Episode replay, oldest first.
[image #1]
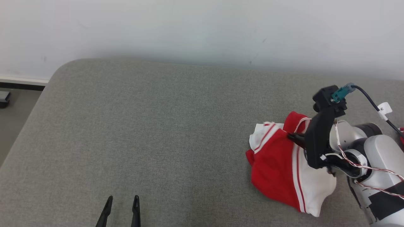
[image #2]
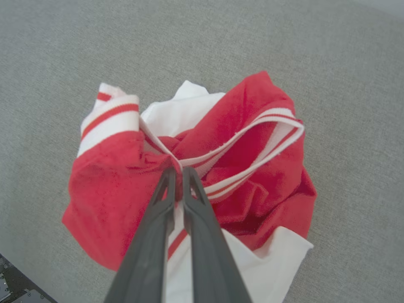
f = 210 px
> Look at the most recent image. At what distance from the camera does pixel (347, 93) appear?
22.2 centimetres
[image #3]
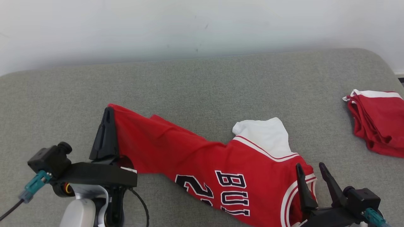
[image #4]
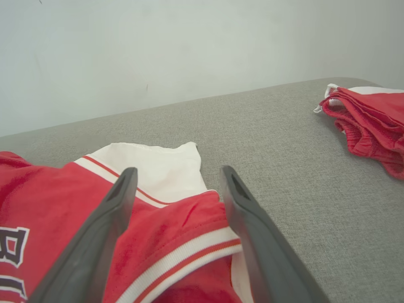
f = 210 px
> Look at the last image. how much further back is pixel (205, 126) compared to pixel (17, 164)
14.2 centimetres
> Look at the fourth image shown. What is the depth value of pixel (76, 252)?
5.8 centimetres
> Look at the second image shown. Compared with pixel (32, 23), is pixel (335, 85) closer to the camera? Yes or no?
yes
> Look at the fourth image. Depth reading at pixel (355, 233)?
16.7 centimetres
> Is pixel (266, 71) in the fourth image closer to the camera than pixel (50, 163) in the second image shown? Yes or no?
no
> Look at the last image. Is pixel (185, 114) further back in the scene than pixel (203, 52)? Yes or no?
no
